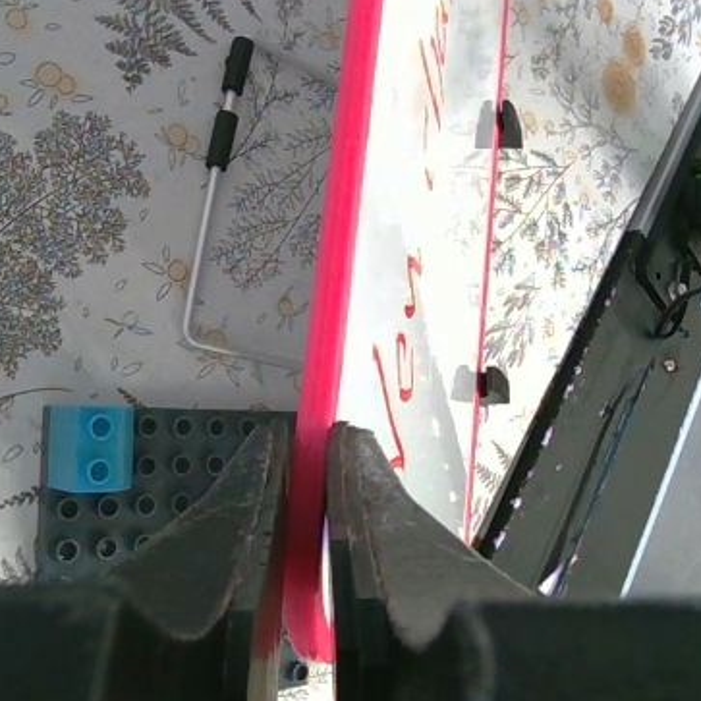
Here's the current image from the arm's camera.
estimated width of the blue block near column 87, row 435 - 0.034m
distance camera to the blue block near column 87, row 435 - 0.306m
